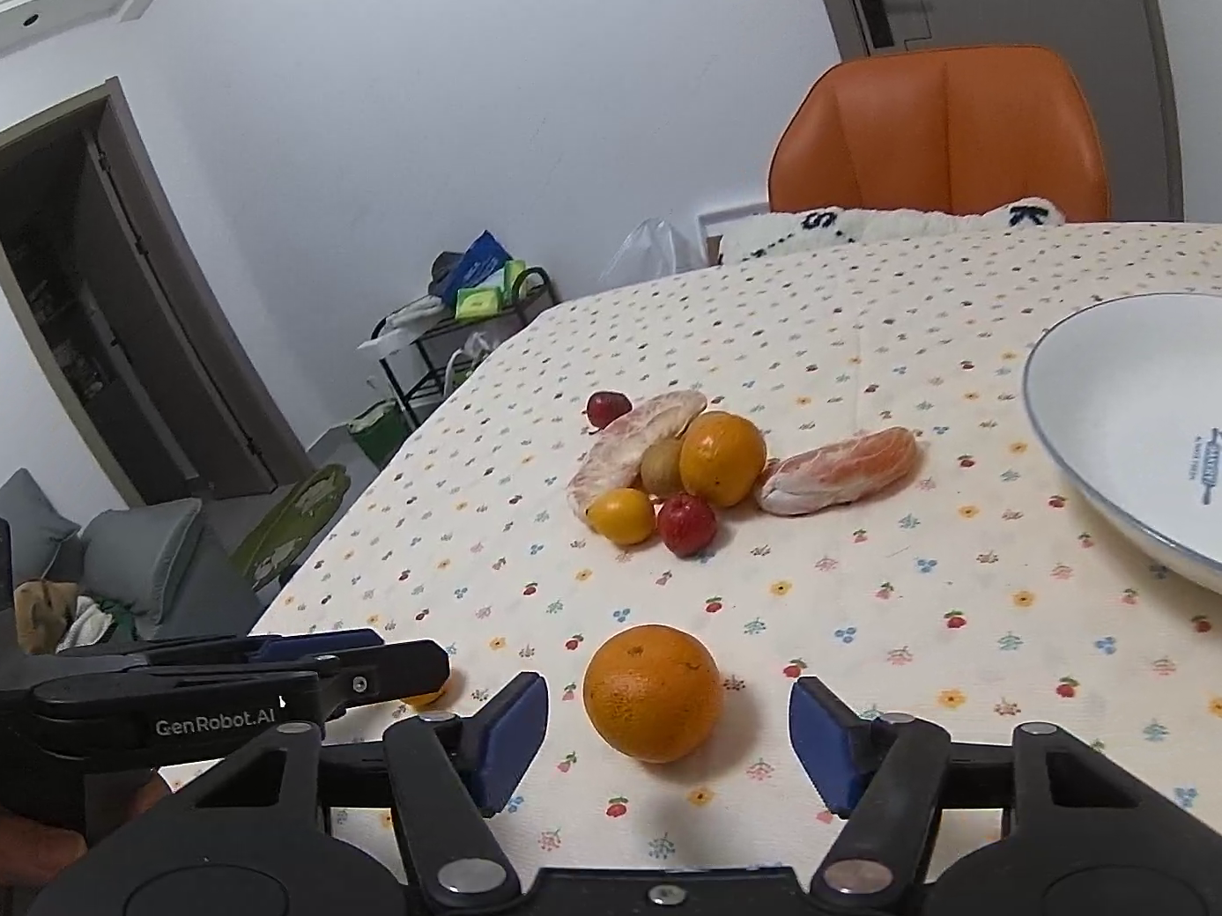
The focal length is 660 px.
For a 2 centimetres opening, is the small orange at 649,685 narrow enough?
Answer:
No.
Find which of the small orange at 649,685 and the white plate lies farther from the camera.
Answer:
white plate
